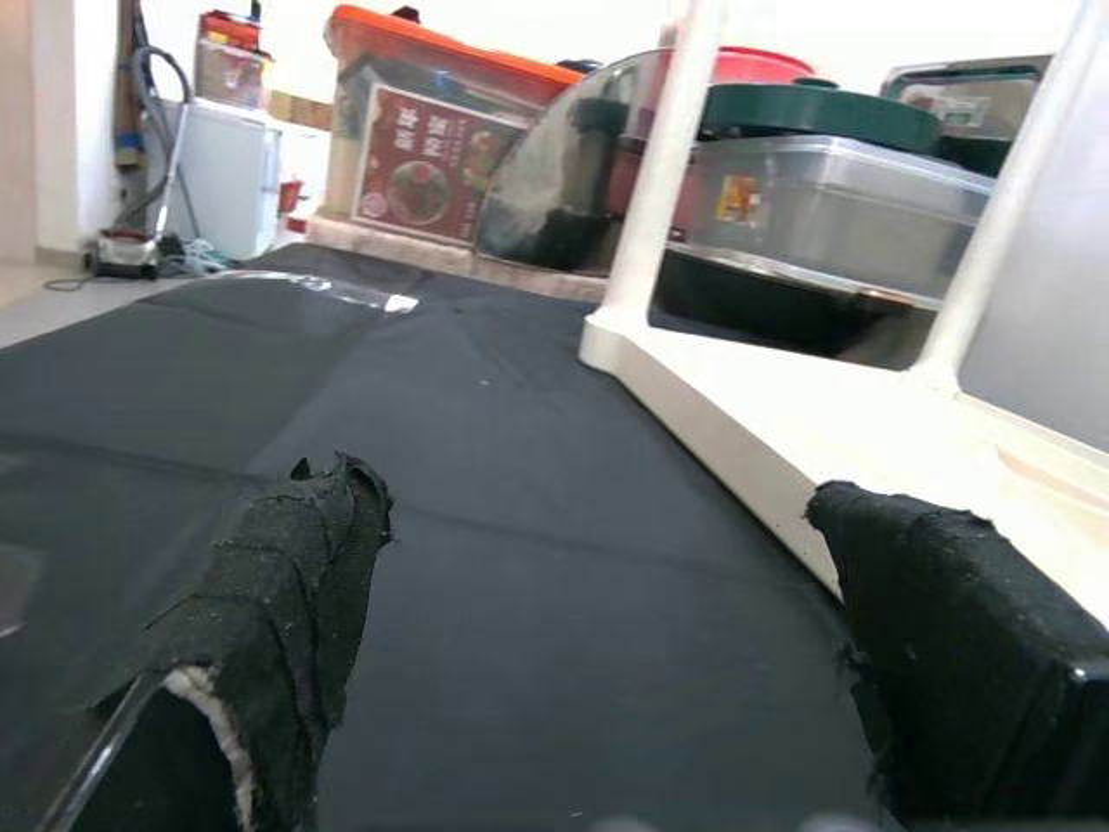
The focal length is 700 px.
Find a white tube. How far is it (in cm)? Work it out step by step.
Position in the image: (648, 221)
Edges: (645, 153), (687, 164)
Size in pixels = sqrt((687 - 645)**2 + (164 - 153)**2) = 43 px
Actual size ~ 3.3 cm
Distance from the camera = focal length * actual size / size in pixels = 700 * 3.3 / 43 = 53.7 cm
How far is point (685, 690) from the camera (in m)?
0.218
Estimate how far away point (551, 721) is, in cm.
19.3
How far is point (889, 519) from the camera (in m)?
0.086
